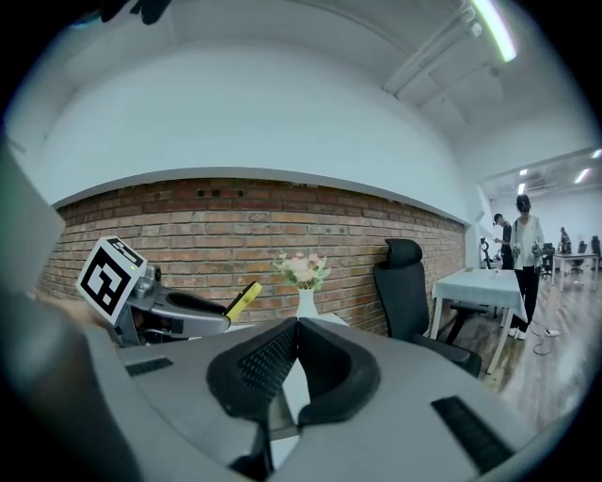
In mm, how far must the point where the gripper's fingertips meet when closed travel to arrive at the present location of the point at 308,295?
393

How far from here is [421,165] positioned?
88.4 cm

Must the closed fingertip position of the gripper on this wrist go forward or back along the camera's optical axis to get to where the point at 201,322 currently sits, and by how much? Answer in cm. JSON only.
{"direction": "forward", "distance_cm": 3.4}

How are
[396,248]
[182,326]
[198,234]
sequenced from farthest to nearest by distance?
[396,248], [198,234], [182,326]

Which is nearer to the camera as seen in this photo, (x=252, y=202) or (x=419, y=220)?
(x=252, y=202)

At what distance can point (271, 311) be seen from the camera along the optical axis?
0.619 meters

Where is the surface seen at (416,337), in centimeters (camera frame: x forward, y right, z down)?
(40.9, 45.6, 37.0)

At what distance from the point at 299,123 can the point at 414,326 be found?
49.62 inches

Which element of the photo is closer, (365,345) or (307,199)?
(365,345)

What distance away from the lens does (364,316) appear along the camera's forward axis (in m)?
0.771

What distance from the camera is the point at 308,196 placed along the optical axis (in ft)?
2.303

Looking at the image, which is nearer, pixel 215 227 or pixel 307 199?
pixel 215 227

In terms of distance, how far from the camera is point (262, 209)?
0.634 metres

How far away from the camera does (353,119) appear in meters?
0.685

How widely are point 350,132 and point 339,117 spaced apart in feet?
0.390

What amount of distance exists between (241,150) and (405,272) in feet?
3.497

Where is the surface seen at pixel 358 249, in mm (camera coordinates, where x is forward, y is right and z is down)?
(776, 329, 28)

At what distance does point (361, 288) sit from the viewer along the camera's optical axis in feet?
2.529

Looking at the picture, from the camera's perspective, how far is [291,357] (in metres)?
0.094

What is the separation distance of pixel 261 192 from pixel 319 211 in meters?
0.299

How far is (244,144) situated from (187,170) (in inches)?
10.07

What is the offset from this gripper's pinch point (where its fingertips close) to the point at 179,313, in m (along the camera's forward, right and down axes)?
(0.019, -0.136, 0.029)

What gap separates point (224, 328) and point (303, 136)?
2.464ft

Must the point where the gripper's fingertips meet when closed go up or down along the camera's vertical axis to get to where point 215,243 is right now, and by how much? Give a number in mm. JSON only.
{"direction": "up", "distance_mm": 56}

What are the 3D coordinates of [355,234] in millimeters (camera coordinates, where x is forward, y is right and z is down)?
(774, 306, -52)

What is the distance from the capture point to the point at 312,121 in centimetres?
59.8

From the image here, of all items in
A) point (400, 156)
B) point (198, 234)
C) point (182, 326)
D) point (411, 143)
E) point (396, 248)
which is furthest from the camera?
point (411, 143)
